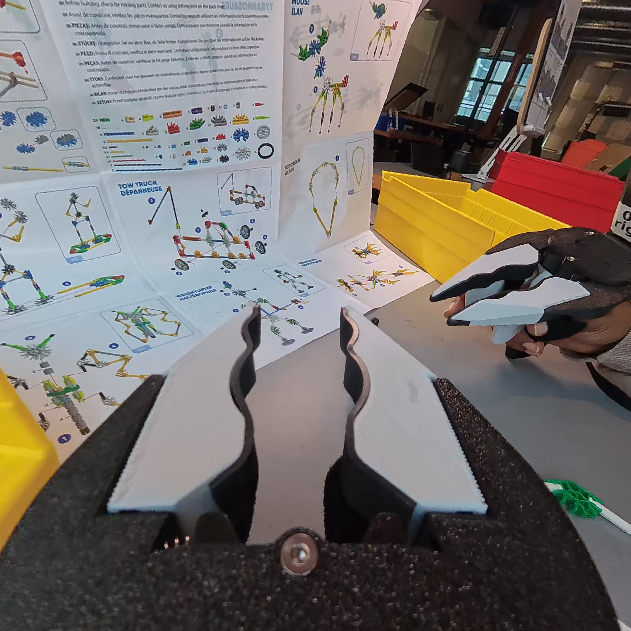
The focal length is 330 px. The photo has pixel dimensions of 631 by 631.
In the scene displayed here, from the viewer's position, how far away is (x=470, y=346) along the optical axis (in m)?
0.39

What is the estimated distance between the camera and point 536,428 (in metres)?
0.29

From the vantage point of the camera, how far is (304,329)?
1.131 feet

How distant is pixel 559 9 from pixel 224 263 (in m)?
1.14

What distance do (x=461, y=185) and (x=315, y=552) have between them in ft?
2.53

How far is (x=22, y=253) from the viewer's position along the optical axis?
0.31 m

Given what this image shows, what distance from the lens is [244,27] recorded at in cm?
30.7

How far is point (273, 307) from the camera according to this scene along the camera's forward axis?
0.37 meters

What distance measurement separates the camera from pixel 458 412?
0.273 ft

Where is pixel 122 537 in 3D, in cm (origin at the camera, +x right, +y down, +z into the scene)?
(-3.4, 3.9, 5.4)

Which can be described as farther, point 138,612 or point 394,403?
point 394,403

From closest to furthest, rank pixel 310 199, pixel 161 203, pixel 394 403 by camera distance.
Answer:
1. pixel 394 403
2. pixel 161 203
3. pixel 310 199

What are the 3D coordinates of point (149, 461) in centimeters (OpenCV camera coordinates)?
(-3.5, 3.1, 6.7)

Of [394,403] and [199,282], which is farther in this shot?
[199,282]

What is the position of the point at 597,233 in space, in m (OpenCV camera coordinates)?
(0.240, -0.068, 0.301)

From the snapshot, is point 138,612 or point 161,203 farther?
point 161,203

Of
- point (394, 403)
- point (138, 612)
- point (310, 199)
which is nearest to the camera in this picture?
point (138, 612)

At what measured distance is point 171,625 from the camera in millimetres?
40

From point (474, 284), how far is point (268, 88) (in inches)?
10.88

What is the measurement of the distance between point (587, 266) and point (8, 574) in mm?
353

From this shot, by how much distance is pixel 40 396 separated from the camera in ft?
0.70

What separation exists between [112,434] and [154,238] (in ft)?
1.15

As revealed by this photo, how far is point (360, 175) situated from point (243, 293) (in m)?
0.28
